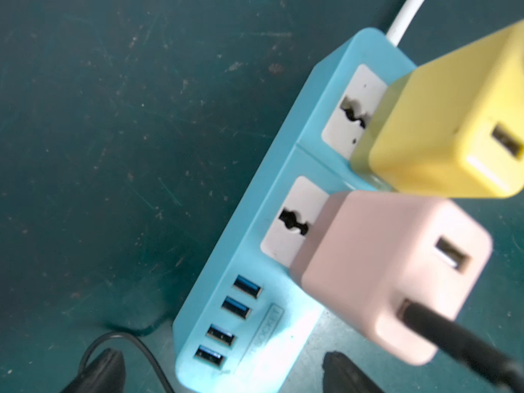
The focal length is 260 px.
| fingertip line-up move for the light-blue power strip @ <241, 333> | right: 0.7 cm, up: 0.4 cm |
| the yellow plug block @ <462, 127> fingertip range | 10.0 cm |
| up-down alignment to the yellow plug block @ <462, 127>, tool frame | up: 7.9 cm |
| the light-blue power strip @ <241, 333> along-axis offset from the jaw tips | 1.1 cm |
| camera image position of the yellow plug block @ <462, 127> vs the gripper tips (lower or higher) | higher |
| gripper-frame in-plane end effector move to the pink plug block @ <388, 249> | right: 4.4 cm, up: 5.1 cm |
